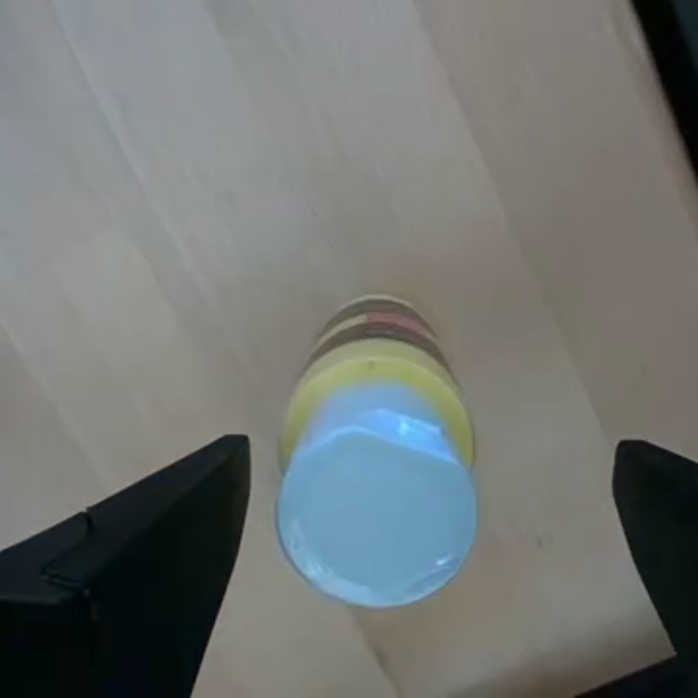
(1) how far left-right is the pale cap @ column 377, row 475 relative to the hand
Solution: 0.009 m to the left
